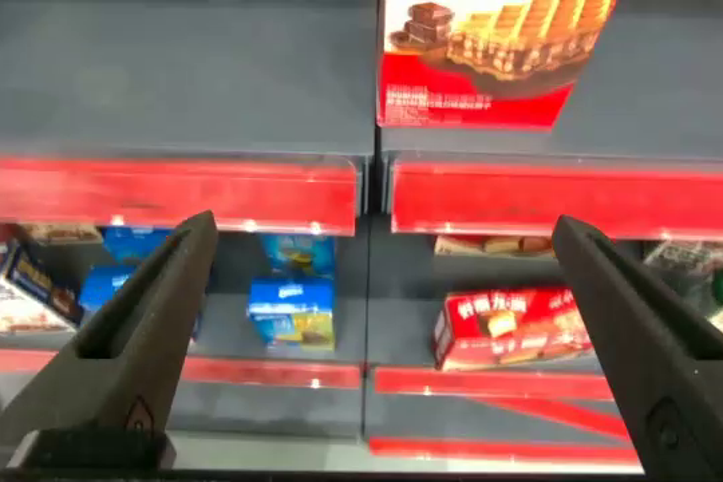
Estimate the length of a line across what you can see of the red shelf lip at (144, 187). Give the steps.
True size ≈ 3.8 cm
Edge pixels: (144, 160), (144, 224)
Size in the image = 224 - 160 = 64 px
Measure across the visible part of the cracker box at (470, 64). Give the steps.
True size ≈ 9.5 cm
Edge pixels: (380, 64), (584, 64)
Size in the image = 584 - 380 = 204 px
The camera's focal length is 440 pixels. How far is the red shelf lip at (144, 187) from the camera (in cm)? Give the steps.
Distance = focal length * true size / size in the image = 440 * 3.8 / 64 = 26.1 cm
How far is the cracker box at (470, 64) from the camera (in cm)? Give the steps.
Distance = focal length * true size / size in the image = 440 * 9.5 / 204 = 20.5 cm
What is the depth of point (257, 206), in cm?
24.7
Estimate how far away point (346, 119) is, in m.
0.249
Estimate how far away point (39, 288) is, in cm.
53.2
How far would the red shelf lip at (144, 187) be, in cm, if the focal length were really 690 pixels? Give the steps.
Distance = focal length * true size / size in the image = 690 * 3.8 / 64 = 41.0 cm
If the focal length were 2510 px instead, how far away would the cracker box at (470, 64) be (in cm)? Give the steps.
Distance = focal length * true size / size in the image = 2510 * 9.5 / 204 = 116.9 cm
